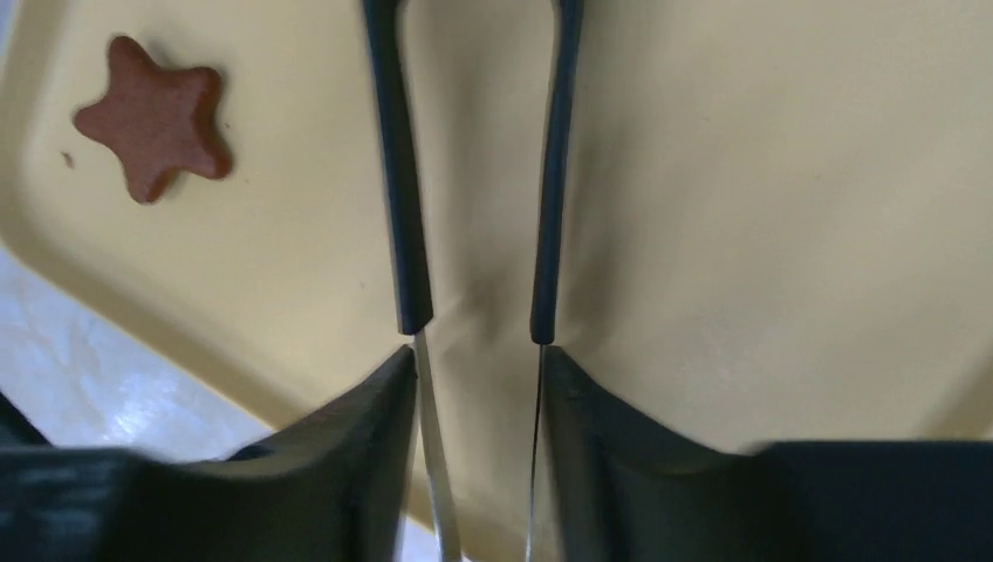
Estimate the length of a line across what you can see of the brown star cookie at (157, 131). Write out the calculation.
Actual size ≈ 4.4 cm
Edges: (129, 190), (189, 68)
Apparent size = √((189 − 129)² + (190 − 68)²) = 136 px
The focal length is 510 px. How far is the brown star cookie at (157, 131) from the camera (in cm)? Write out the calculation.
Distance = focal length × actual size / apparent size = 510 × 4.4 / 136 = 16.5 cm
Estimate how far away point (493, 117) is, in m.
0.15
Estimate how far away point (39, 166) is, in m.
0.18
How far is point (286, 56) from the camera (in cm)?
15.9
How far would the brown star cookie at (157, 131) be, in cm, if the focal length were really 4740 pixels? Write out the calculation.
Distance = focal length × actual size / apparent size = 4740 × 4.4 / 136 = 153.4 cm
